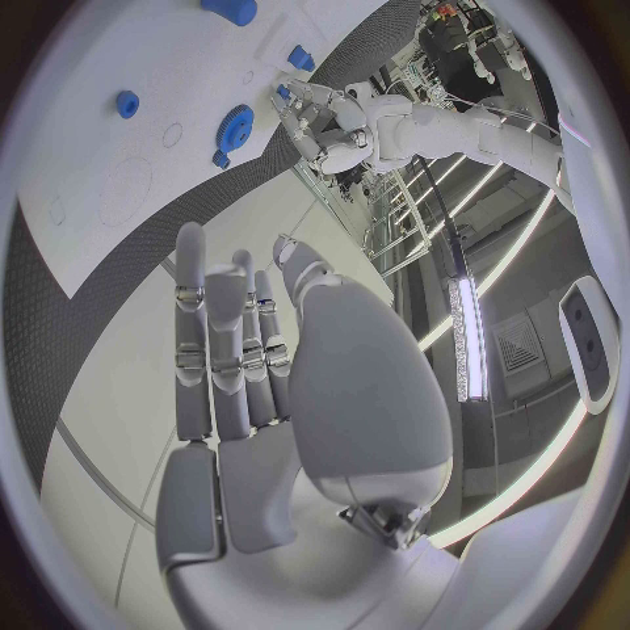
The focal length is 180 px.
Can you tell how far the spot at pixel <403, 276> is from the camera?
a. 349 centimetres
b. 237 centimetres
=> b. 237 centimetres
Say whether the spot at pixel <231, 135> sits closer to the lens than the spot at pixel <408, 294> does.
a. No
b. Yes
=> b. Yes
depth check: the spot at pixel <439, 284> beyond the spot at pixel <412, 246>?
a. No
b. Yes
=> a. No
